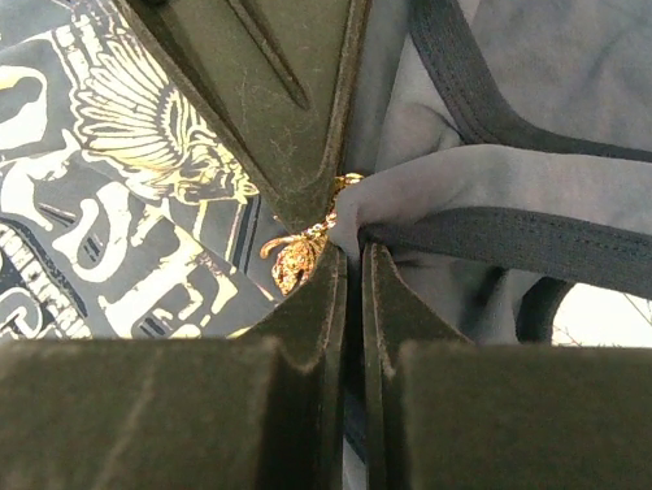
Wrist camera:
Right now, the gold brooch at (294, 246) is 2 cm from the gripper tips.
